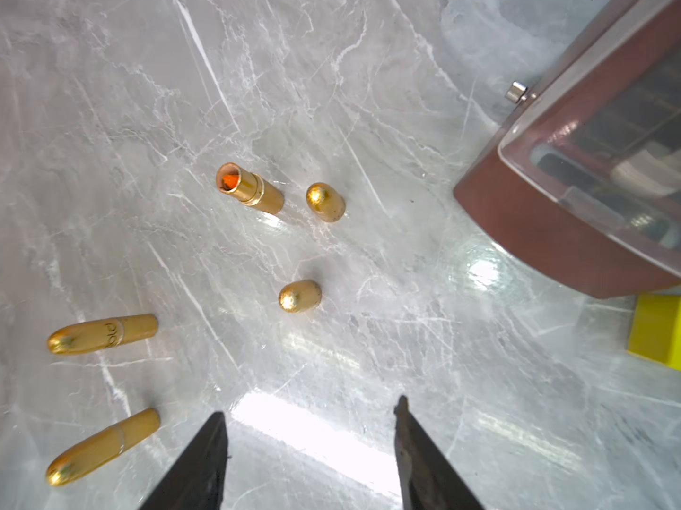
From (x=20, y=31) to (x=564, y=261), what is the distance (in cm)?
52.1

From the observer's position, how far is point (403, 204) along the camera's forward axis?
0.205 meters

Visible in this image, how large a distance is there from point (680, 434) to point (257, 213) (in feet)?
0.839

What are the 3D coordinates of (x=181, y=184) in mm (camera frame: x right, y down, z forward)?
(-129, -53, 245)

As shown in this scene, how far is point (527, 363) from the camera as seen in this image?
0.610 ft

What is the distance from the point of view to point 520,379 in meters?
0.186

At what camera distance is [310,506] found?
20.8cm

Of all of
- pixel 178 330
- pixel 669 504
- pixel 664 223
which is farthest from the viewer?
pixel 178 330

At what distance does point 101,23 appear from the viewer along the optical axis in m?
0.276

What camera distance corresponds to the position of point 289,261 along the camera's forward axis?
0.220 metres

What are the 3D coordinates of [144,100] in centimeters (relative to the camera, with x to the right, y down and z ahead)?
(-17.0, -12.5, 25.8)

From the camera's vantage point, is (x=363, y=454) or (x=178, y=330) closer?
(x=363, y=454)

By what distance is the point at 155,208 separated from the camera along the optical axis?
0.818 ft

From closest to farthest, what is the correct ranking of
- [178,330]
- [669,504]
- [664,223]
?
[664,223]
[669,504]
[178,330]

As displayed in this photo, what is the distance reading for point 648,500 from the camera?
17.2 cm

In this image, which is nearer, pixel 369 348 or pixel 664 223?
pixel 664 223

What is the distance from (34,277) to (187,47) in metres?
0.247

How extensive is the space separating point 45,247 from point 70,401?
13.5cm

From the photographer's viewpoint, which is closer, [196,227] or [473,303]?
[473,303]

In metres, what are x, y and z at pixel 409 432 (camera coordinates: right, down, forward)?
(0.018, 0.045, 0.090)

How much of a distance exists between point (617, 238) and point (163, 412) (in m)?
0.288

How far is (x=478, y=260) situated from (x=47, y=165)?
0.385 m

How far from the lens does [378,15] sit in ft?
0.710
